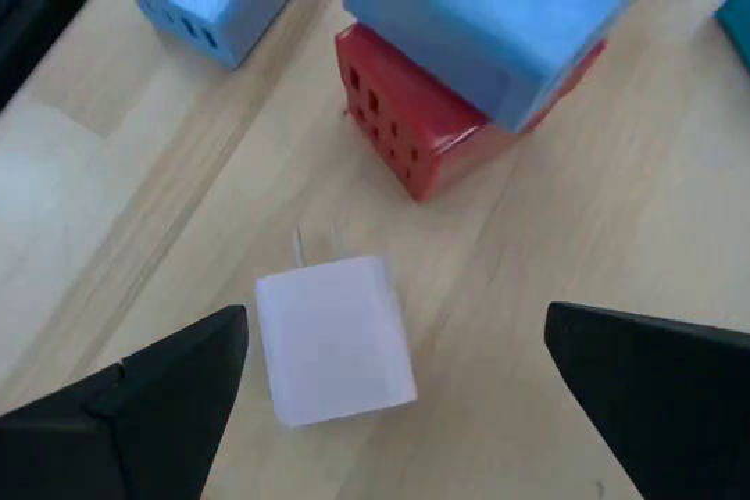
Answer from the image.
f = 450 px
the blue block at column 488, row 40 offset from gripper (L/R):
right by 0.014 m
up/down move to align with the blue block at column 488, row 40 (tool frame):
up by 0.063 m
